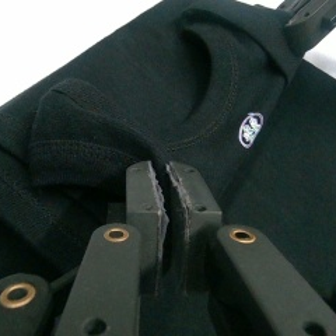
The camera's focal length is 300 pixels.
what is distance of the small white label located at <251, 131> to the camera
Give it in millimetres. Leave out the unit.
186
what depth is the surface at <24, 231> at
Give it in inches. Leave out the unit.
3.8
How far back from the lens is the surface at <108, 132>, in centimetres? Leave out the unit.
10.9
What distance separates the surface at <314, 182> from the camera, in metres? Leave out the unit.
0.222
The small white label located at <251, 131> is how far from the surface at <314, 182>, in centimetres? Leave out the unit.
7.1
